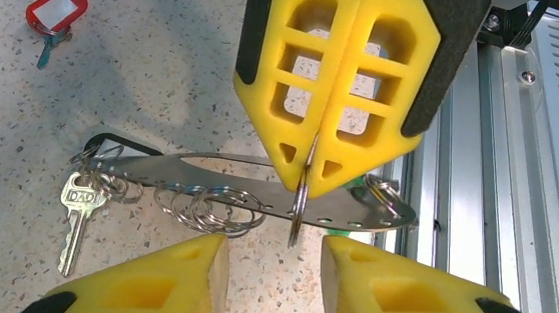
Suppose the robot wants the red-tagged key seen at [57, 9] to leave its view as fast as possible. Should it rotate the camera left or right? Right.
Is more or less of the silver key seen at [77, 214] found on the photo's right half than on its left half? Less.
